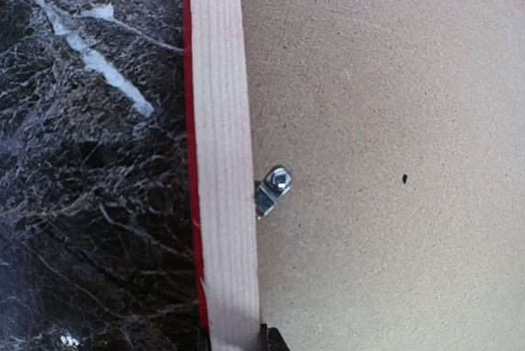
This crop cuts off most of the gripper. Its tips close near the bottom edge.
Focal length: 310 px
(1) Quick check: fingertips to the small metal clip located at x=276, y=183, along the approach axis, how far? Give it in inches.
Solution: 0.9 in
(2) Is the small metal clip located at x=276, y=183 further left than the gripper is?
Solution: no
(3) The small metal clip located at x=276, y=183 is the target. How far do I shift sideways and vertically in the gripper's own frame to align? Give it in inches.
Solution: right 0.5 in / up 1.8 in
